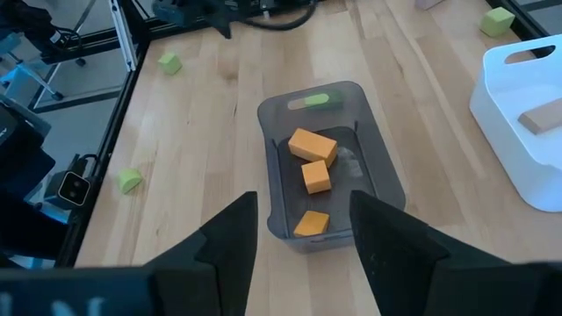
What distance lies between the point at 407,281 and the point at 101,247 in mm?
454

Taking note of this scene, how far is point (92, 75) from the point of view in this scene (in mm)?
2233

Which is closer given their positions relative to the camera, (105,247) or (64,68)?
(105,247)

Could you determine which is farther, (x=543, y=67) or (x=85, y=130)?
(x=85, y=130)

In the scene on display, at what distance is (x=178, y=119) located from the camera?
1.714ft

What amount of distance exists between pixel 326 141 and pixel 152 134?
1.055 feet

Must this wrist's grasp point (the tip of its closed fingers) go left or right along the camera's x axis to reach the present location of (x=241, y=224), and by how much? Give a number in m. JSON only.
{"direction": "left", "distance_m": 0.021}

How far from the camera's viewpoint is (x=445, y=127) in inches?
15.73

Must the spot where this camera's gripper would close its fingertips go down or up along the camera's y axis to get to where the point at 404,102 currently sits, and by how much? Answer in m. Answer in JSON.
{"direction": "up", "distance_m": 0.105}

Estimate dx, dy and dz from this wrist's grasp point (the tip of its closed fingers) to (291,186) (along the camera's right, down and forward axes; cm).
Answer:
(0.6, 2.1, 28.7)

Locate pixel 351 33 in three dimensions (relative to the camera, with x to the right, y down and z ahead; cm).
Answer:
(14.0, -24.3, 55.5)

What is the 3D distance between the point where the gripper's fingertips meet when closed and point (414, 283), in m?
0.05

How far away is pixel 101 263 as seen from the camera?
394 millimetres

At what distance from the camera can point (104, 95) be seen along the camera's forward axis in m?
2.05

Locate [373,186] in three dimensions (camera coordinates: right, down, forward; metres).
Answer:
(0.122, 0.037, 0.373)

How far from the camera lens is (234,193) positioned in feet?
1.35

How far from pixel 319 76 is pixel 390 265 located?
0.47m

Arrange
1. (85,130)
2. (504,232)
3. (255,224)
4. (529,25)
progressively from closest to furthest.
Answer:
(255,224) → (504,232) → (529,25) → (85,130)

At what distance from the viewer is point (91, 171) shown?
48.5cm

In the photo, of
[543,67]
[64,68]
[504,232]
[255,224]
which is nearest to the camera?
[255,224]

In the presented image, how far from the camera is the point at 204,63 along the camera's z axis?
1.979 feet

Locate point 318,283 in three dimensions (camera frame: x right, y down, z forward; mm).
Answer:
(44, 143, 323)

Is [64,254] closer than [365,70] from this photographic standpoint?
Yes

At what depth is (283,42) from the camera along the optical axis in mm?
584

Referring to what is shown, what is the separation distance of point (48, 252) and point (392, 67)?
0.62 meters

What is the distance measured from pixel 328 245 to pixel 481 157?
229mm

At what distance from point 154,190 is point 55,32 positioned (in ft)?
1.88
